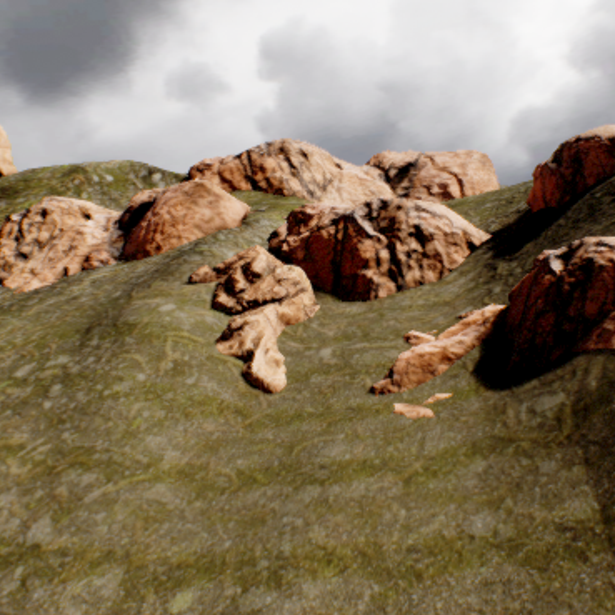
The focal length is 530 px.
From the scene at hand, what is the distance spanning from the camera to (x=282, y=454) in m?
16.9

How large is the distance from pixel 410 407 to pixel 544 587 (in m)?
7.79

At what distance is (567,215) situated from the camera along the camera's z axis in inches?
955

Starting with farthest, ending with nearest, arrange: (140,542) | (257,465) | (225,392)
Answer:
(225,392)
(257,465)
(140,542)

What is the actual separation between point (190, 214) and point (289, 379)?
2006 centimetres

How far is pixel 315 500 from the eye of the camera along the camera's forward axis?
14190mm

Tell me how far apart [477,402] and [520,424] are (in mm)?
2011

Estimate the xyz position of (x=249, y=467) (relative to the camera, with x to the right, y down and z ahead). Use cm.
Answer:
(-164, 459, 1673)

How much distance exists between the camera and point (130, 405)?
20525 mm

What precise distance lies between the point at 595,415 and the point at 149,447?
527 inches

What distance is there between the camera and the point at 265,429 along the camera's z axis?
61.0 ft

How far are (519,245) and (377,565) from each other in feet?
63.5

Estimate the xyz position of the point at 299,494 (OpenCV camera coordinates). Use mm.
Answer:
(-148, 4721, 14683)

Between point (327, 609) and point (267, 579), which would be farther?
point (267, 579)

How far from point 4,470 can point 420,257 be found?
20.9 m

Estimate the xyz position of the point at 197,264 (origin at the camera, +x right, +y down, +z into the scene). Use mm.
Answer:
(-6392, -2741, 32051)

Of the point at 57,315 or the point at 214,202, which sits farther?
the point at 214,202

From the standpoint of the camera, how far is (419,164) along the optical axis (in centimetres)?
6543

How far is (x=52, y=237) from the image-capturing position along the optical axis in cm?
4414

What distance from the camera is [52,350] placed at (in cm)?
2526

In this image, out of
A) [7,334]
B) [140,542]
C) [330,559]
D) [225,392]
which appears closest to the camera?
[330,559]

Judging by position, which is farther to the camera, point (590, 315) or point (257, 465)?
point (257, 465)

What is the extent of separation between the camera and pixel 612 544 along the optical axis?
9571mm
